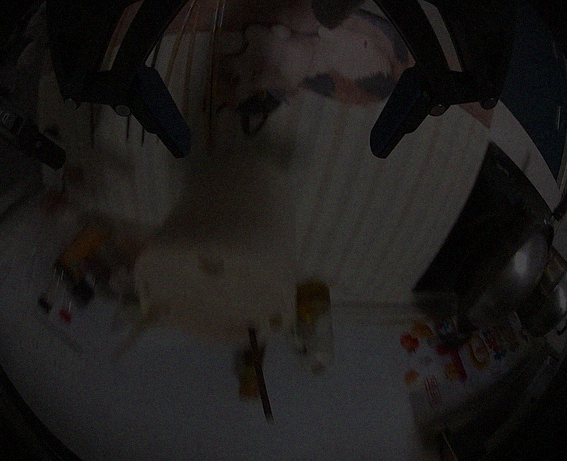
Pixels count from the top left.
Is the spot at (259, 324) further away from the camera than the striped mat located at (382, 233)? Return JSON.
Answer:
{"answer": false}
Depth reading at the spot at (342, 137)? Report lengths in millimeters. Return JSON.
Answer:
{"answer_mm": 281}
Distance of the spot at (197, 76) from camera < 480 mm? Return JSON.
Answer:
{"answer": true}
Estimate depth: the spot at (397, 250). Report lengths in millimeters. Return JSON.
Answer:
{"answer_mm": 384}
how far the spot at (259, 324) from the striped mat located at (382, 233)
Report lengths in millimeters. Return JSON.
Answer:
{"answer_mm": 284}
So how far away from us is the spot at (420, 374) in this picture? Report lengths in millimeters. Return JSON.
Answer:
{"answer_mm": 318}
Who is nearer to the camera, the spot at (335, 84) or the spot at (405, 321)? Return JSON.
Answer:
{"answer": "spot at (335, 84)"}
